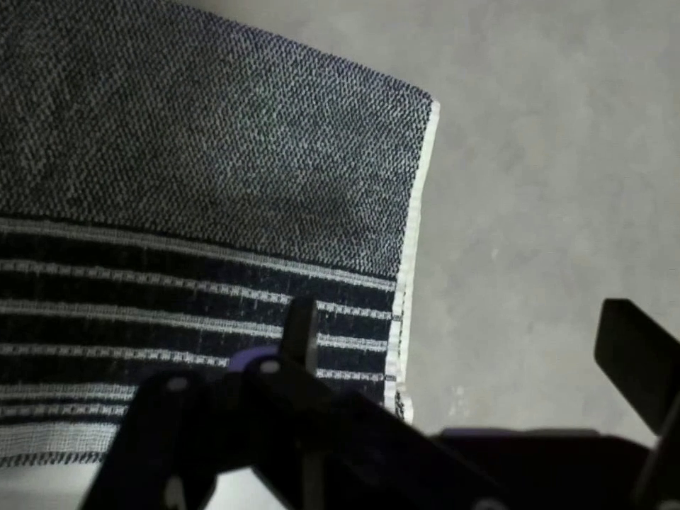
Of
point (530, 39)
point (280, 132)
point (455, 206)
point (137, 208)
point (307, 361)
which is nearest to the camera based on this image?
point (307, 361)

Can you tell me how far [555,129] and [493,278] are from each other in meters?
0.146

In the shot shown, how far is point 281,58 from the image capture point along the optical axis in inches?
13.07

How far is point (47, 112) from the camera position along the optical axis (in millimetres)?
271

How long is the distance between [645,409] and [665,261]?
0.424m

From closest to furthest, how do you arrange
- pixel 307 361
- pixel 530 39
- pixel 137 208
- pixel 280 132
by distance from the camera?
pixel 307 361 < pixel 137 208 < pixel 280 132 < pixel 530 39

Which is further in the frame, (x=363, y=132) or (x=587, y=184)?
(x=587, y=184)

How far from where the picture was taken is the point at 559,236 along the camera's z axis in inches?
16.87

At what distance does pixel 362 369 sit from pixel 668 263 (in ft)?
1.118

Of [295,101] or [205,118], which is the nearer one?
[205,118]

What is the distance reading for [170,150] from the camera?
0.973 ft

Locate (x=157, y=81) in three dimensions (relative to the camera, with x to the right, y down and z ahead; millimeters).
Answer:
(-101, -97, 296)

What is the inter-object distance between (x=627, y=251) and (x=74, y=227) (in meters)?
0.442

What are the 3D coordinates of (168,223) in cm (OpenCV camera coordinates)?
(-9.5, -1.7, 29.4)

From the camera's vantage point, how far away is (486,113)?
40.4 centimetres

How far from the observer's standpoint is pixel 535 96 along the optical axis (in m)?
0.427

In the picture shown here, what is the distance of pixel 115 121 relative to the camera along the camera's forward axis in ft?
0.934

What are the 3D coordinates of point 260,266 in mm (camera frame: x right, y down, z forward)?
(-48, 7, 315)

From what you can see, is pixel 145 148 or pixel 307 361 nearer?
pixel 307 361

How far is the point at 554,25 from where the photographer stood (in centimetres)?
44.1

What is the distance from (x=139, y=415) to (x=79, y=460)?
21.3cm

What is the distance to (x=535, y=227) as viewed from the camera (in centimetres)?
41.8

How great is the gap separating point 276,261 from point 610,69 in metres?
0.368
